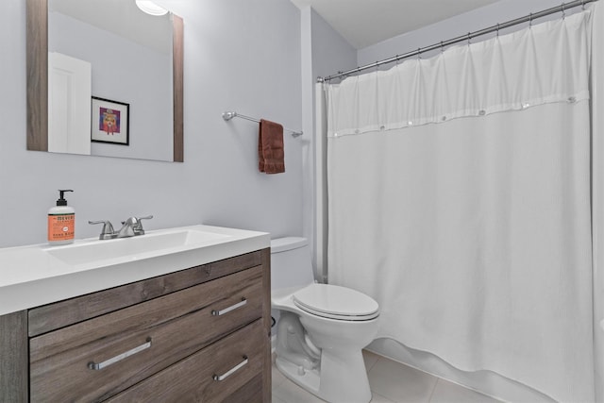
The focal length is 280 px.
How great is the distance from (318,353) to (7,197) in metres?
1.56

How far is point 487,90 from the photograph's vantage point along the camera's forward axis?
147cm

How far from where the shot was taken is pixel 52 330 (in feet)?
1.92

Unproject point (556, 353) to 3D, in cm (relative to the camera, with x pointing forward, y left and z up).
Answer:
(131, -118, -70)

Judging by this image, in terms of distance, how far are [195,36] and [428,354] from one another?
2182 mm

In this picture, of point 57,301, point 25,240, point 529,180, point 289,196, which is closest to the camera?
point 57,301

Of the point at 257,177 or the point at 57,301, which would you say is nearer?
the point at 57,301

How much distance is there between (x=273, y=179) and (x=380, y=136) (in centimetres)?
75

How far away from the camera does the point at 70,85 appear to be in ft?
3.37

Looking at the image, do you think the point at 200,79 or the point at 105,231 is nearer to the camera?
the point at 105,231

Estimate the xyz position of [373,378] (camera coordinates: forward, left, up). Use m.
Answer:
(1.64, -0.41, -1.02)

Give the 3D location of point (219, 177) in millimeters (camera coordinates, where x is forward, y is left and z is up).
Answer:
(1540, 448, 128)

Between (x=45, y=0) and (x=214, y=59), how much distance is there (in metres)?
0.68

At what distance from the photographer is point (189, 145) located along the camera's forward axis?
1403mm

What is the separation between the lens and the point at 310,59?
2068mm

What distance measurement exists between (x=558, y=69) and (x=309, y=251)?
5.17ft

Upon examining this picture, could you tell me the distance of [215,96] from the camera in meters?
1.52

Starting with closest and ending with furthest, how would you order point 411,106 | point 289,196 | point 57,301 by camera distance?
point 57,301 → point 411,106 → point 289,196

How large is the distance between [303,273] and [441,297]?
807 millimetres

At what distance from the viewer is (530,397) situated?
1406 millimetres

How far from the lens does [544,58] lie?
1.33 metres

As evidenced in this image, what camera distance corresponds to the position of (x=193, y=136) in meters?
1.42

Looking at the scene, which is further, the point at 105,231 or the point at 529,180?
the point at 529,180
